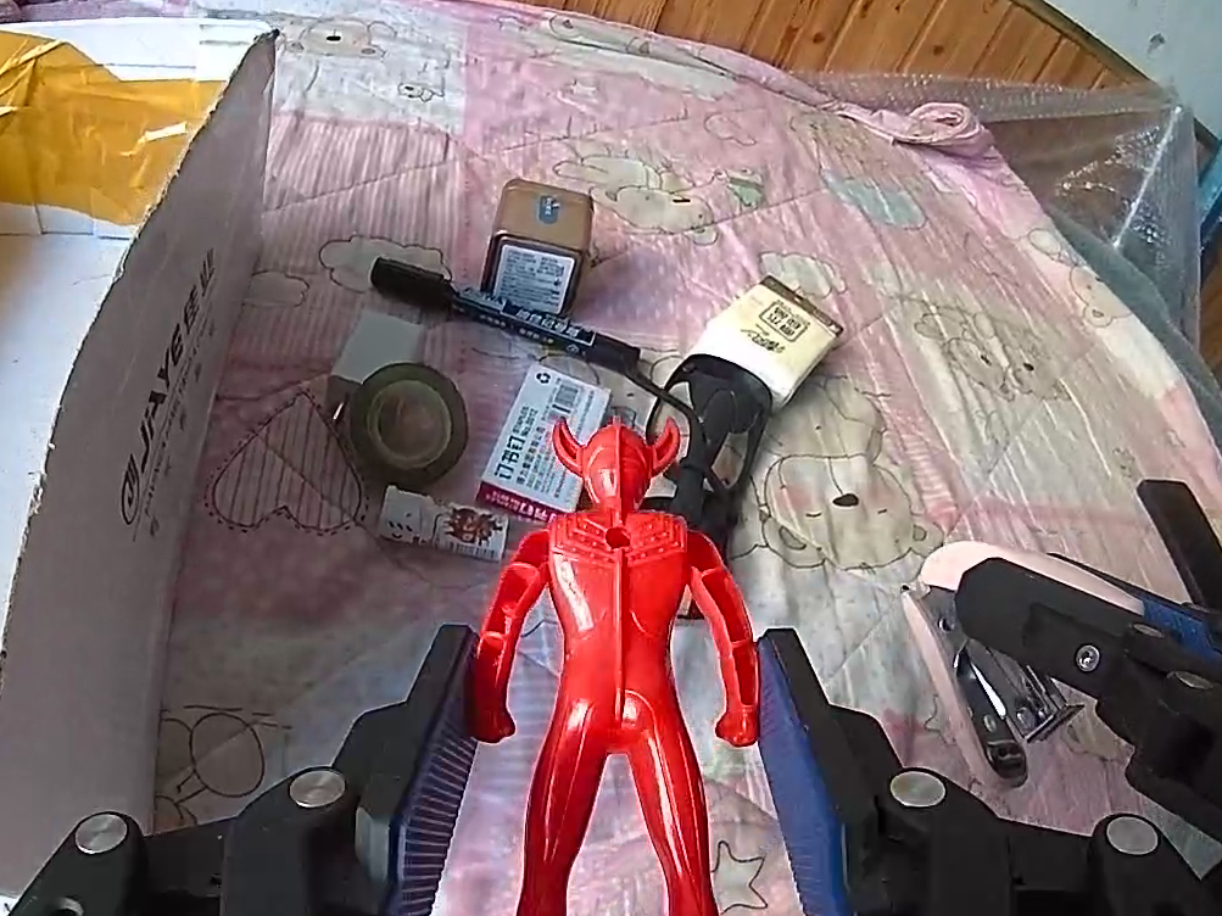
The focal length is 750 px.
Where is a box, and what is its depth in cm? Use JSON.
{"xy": [10, 502], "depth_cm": 21.4}
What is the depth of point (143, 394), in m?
0.17
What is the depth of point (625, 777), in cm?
23.6
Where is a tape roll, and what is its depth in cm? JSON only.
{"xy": [403, 414], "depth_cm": 28.3}
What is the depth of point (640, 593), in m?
0.12
